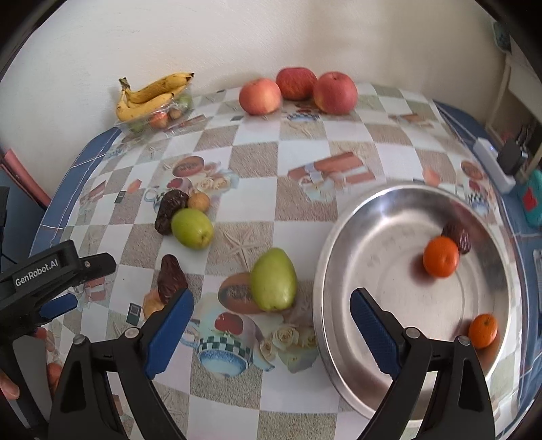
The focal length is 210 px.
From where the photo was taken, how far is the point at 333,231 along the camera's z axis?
166 mm

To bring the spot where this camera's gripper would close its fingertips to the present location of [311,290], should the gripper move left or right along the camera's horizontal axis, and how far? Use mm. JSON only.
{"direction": "right", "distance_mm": 36}

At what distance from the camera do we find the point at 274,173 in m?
0.246

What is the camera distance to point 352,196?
0.708 ft

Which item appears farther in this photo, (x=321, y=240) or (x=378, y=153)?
(x=378, y=153)

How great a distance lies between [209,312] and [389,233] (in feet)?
0.639

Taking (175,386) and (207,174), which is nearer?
(175,386)

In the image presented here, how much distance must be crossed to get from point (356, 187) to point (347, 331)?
0.155 m

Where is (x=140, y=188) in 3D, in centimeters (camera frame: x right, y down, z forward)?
(-20.5, -7.0, 27.8)

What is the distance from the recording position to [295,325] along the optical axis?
0.165 metres

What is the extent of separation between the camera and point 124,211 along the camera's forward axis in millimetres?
262

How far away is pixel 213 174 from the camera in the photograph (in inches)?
10.32

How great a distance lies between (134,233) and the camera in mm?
239

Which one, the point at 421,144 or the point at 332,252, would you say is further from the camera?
the point at 421,144

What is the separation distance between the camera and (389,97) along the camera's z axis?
0.314 metres

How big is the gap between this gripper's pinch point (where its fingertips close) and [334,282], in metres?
0.061

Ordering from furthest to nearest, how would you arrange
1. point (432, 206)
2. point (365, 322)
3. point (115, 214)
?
point (115, 214) > point (432, 206) > point (365, 322)

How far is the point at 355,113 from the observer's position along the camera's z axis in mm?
297

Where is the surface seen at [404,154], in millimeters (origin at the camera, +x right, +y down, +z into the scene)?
(186, -108, 229)

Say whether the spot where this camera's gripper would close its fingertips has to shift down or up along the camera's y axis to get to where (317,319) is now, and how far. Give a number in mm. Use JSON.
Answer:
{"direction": "down", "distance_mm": 25}

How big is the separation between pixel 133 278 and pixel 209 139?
0.765ft

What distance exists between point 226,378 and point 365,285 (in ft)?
0.493

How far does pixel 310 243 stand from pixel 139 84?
59.1 cm

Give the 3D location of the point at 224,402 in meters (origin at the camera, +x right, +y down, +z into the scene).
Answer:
(-0.040, 0.150, 0.135)

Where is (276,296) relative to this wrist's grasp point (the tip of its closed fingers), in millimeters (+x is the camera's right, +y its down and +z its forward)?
(4, 10, 19)

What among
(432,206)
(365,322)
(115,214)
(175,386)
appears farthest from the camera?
(115,214)

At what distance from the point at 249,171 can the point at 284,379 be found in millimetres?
232
